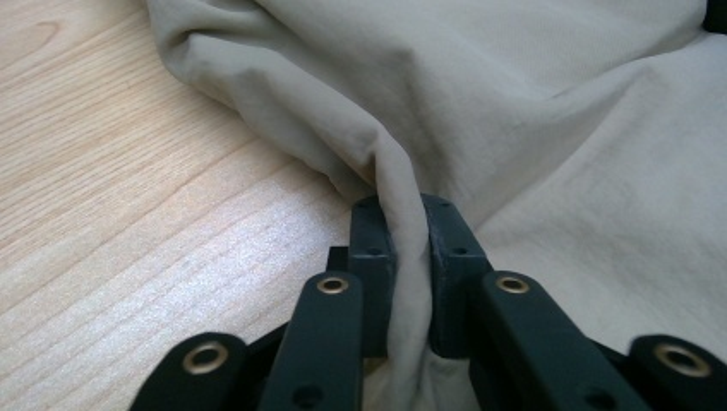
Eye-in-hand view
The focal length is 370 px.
Of the spot at column 715, row 180 and the spot at column 434, row 216, the one in front from the camera's view is the spot at column 434, row 216.
The spot at column 492, row 55 appears at a camera distance of 0.133 meters.
The Euclidean distance from the spot at column 516, row 136 to the spot at column 434, row 216 measures 0.034 meters.
Seen from the camera, the spot at column 499, row 283 lies at a depth of 0.072 meters.
In this image, the depth of the spot at column 261, row 77 is roughly 0.103 meters.
In camera coordinates, the spot at column 290, row 156 has a depth of 0.116 meters.
